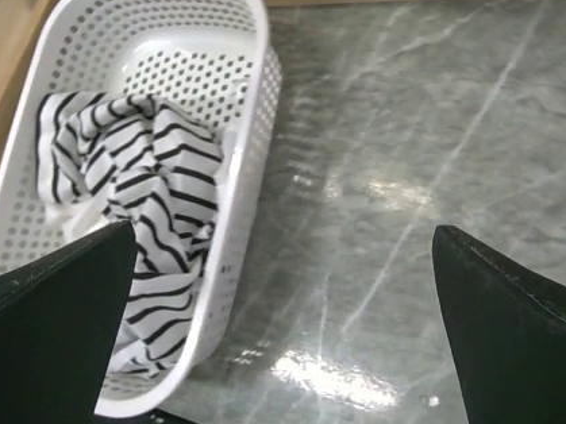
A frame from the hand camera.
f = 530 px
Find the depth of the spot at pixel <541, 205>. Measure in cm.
That's 37.7 cm.
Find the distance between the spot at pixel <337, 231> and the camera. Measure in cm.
Somewhere near 43.6 cm.
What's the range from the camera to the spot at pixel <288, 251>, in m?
About 0.451 m.
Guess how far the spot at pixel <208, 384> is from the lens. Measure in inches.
About 18.3 in from the camera.
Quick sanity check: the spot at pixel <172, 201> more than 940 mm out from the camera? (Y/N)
N
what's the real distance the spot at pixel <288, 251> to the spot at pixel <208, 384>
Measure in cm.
Approximately 13.2 cm.
